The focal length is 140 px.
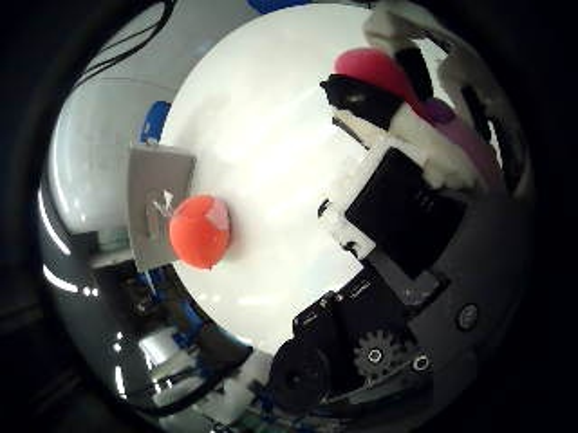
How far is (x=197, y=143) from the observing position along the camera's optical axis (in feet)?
0.898

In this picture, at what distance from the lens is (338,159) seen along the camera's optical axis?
0.474 ft

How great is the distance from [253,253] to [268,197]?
9.7cm

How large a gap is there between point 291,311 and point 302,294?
46 mm

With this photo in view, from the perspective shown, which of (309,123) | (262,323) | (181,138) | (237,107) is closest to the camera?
(309,123)

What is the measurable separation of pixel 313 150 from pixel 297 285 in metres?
0.189

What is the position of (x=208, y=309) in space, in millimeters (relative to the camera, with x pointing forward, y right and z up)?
(344, -257, -317)

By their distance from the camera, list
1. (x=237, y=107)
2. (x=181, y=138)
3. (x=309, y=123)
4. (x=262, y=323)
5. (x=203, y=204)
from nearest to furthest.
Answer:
(x=309, y=123) → (x=203, y=204) → (x=237, y=107) → (x=262, y=323) → (x=181, y=138)

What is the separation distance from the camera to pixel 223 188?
0.778ft

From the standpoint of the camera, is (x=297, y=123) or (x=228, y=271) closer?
(x=297, y=123)

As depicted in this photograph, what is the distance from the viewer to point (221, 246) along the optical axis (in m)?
0.187

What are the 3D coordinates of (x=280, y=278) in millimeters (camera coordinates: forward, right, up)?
(198, -10, -102)

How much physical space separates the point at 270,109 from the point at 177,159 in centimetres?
22.9

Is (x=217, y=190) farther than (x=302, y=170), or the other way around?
(x=217, y=190)

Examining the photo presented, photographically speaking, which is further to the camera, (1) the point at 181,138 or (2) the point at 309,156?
(1) the point at 181,138

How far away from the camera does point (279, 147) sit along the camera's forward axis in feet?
0.581

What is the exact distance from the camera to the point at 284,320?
0.205 metres

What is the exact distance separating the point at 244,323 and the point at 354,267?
29.9cm

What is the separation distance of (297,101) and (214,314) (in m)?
0.571

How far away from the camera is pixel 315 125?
15.1 cm

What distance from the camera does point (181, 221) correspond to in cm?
15.4

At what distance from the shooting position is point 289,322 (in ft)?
0.657

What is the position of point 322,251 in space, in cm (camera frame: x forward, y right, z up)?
(16.4, 4.4, -4.9)
